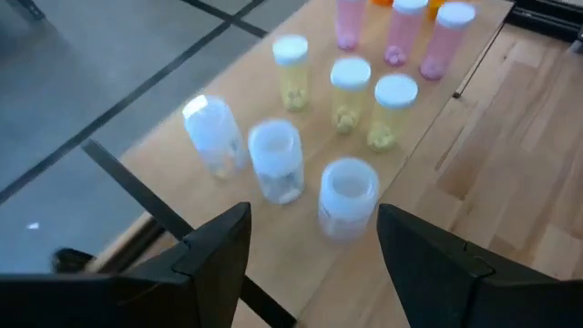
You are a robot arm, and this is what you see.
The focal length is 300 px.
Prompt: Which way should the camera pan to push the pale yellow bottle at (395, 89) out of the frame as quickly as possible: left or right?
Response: left

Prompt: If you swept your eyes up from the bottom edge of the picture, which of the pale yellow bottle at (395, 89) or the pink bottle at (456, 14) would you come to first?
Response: the pale yellow bottle

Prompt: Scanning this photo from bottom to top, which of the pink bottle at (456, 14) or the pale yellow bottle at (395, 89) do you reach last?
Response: the pink bottle

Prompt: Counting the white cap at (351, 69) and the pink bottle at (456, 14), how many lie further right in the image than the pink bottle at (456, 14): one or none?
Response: none

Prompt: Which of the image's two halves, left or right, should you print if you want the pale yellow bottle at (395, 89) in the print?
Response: right

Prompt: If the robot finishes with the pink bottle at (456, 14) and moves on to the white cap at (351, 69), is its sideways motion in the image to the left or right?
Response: left

